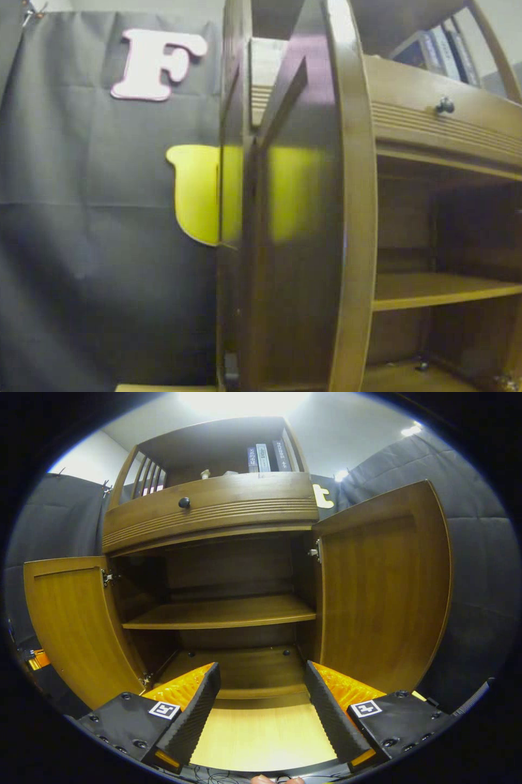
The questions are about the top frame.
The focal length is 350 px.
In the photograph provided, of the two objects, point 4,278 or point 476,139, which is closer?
point 476,139

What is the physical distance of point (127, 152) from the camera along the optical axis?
2.940 feet

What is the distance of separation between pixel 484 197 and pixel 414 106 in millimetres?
403

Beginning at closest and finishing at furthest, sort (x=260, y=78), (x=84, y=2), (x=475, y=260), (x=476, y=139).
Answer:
(x=260, y=78) < (x=476, y=139) < (x=475, y=260) < (x=84, y=2)

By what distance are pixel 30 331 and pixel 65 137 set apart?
61.4 centimetres

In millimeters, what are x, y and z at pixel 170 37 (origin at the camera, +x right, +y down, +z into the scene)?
(-288, -638, 1045)

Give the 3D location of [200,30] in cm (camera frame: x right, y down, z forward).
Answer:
(-19.7, -69.8, 111.2)

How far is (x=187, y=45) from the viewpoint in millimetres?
1057

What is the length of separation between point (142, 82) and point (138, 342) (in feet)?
2.879

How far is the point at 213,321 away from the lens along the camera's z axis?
0.864 metres

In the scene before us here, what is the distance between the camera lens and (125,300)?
0.803m

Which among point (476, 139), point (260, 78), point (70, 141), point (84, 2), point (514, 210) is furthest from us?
point (84, 2)

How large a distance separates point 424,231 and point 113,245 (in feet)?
2.746

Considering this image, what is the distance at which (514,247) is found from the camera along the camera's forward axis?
58.0 cm

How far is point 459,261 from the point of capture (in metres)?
0.759

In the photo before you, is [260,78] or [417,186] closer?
[260,78]

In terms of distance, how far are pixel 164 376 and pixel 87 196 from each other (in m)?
0.610

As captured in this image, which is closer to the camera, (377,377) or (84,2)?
(377,377)

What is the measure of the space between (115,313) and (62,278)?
17.7 centimetres

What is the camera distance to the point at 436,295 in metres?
0.462

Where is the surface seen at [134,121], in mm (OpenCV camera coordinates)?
(-359, -256, 929)

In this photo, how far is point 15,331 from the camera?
2.152ft

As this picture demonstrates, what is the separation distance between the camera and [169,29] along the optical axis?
1070 millimetres
